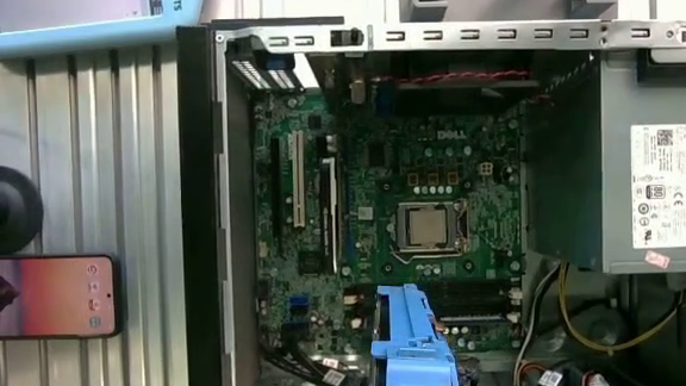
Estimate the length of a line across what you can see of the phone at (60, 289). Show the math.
Actual span ~ 7.6 cm
Opposite edges: (60, 256), (60, 337)
Span in pixels = 337 - 256 = 81 px
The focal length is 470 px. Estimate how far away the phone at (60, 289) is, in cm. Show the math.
Depth = focal length * actual span / span in pixels = 470 * 7.6 / 81 = 44.1 cm
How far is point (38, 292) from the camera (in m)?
0.435
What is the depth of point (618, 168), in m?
0.295
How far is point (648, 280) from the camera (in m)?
0.419
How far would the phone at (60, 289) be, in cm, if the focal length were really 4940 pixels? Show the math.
Depth = focal length * actual span / span in pixels = 4940 * 7.6 / 81 = 463.5 cm
